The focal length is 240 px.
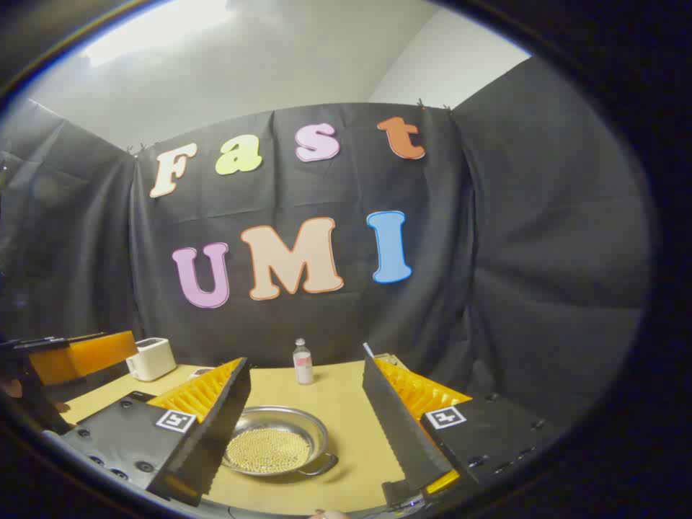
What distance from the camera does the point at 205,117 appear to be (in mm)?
1132

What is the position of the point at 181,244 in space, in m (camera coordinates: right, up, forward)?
(-0.727, 0.086, 0.846)

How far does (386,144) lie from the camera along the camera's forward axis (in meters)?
1.007

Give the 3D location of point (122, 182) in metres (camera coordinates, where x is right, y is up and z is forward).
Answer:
(-1.178, 0.506, 0.744)

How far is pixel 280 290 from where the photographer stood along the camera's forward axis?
2.930 feet

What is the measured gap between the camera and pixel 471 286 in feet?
3.162

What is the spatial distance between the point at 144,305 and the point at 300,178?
3.380 feet

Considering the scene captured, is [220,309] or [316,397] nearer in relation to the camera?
[316,397]

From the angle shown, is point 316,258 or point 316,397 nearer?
point 316,397

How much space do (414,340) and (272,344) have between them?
24.04 inches

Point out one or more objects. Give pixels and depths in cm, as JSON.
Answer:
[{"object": "pot", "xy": [275, 440], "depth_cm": 36.7}, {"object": "toaster", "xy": [151, 357], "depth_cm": 55.5}, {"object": "bottle", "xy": [302, 362], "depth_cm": 69.6}]

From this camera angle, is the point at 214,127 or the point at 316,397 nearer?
the point at 316,397

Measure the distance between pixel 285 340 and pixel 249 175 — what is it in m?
0.833

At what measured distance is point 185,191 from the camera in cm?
86.3

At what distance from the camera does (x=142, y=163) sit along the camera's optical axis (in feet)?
2.724

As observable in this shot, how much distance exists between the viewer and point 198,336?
0.828m

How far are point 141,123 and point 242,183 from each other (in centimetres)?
149.5

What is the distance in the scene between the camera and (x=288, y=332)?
885 mm
